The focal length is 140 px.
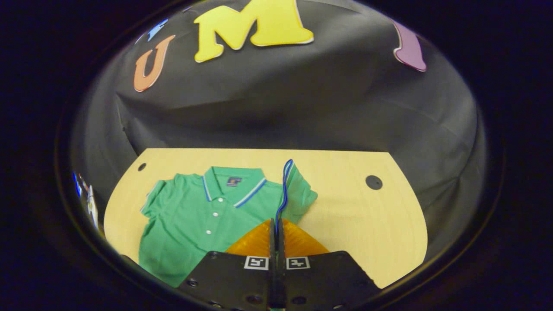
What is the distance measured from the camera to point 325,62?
0.24 m

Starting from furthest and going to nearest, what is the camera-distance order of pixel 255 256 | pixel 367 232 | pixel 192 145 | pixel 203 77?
1. pixel 192 145
2. pixel 203 77
3. pixel 367 232
4. pixel 255 256

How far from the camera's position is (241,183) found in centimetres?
32.4

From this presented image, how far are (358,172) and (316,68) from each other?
1.091ft

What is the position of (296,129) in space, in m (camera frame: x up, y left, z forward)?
(0.103, -0.058, 0.414)

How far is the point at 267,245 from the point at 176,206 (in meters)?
0.30

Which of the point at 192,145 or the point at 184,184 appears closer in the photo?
the point at 184,184

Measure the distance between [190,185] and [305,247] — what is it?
0.35 metres

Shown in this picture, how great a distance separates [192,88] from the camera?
0.33 m

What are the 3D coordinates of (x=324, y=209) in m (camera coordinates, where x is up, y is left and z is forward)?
(-0.121, -0.100, 0.264)

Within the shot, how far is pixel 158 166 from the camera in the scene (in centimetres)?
38.1

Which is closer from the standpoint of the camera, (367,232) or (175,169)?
(367,232)

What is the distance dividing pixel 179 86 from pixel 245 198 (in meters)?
0.47

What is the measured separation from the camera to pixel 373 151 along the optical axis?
16.37 inches

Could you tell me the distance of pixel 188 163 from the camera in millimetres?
395

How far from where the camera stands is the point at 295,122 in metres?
0.40

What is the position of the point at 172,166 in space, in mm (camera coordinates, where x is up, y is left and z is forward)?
(-30, 366, 384)

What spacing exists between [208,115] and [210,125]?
0.05 meters

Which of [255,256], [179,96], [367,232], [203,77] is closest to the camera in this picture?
[255,256]

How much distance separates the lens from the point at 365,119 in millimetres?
338

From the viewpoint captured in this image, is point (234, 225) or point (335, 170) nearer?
point (234, 225)

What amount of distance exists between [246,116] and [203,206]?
12.32 inches

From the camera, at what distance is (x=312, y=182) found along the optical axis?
1.068 feet
